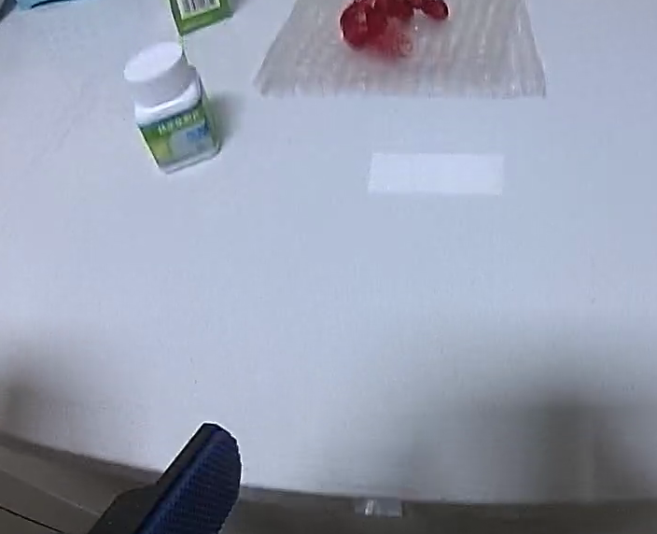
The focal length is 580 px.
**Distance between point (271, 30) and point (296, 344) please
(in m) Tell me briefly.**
The vector from point (271, 30) to point (296, 344) has a length of 0.273 meters.

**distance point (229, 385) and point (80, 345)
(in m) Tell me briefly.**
The 3D distance between point (229, 385) and point (80, 345) comes to 0.094 meters.

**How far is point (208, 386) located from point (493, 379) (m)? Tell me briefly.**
The straight-line distance between point (208, 386) and point (493, 379) is 0.127 meters.

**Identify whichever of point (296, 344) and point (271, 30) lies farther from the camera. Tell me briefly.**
Looking at point (296, 344) and point (271, 30), the one further back is point (271, 30).

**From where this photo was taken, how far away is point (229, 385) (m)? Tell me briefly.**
The range from the camera to point (229, 385) is 0.254 meters.

